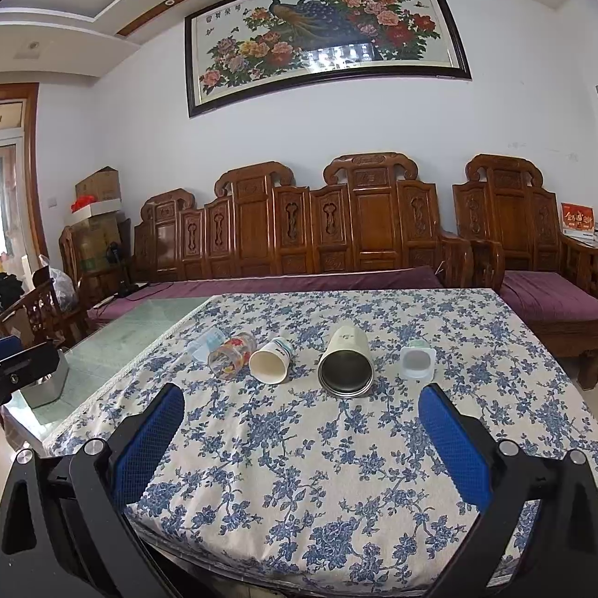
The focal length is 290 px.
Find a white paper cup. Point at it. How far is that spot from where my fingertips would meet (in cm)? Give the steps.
Where the fingertips would meet: at (303, 386), depth ≈ 12.9 cm
White paper cup: at (268, 363), depth ≈ 50.9 cm
Ahead = object depth − fingertip depth = 50.9 − 12.9 = 38.0 cm
Right of the fingertips ≈ -6.1 cm
Down from the fingertips ≈ 6.6 cm
Distance = √(ahead² + right² + down²) = √(38.0² + (-6.1)² + 6.6²) = 39.0 cm
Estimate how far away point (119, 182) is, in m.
1.880
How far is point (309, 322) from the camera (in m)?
0.739
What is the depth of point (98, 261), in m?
1.693
